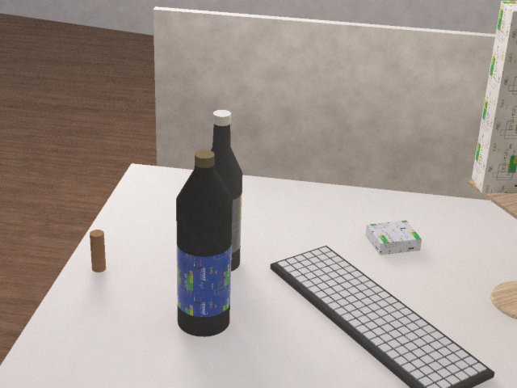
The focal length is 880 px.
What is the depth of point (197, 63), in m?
2.135
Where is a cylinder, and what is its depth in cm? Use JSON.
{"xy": [98, 250], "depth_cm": 158.4}
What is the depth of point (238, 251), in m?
1.621
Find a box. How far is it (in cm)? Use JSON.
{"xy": [393, 238], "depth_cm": 169.7}
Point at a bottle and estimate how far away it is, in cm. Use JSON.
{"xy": [203, 250], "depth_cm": 137.1}
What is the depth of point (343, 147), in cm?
217.8
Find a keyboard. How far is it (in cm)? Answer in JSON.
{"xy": [380, 322], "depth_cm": 147.4}
